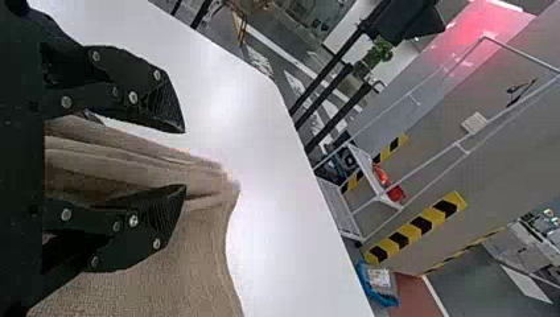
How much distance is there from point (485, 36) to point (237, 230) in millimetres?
2127

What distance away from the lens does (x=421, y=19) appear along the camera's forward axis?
5.866 ft

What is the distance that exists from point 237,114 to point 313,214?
0.24m

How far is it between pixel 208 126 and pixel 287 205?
6.95 inches

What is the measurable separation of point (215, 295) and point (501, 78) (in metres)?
2.24

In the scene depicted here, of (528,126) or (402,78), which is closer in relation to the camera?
(528,126)

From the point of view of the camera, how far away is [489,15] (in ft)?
6.84

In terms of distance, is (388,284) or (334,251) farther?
(388,284)

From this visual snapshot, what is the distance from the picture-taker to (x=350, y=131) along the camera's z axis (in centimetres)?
265.6

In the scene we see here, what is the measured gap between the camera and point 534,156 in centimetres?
161.0

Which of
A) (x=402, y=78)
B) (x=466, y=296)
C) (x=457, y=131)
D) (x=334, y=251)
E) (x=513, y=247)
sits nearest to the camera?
(x=334, y=251)

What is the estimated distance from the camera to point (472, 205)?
1.82m

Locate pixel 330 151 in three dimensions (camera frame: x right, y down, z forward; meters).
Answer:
(0.449, -0.059, 2.777)

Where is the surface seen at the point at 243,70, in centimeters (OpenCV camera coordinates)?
(-10.3, -21.9, 72.5)

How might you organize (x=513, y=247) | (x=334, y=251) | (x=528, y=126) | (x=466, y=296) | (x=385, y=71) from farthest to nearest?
(x=385, y=71) → (x=513, y=247) → (x=466, y=296) → (x=528, y=126) → (x=334, y=251)

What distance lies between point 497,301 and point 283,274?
4521mm

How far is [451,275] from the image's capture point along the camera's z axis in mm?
3199

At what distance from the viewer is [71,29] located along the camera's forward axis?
404 millimetres

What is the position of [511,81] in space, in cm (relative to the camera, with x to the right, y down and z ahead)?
(141.9, -47.5, 177.1)

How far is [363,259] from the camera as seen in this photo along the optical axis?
212.5 cm

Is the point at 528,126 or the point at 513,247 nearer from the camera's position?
the point at 528,126

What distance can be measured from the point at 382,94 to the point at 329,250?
2371mm

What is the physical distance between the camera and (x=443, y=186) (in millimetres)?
1860
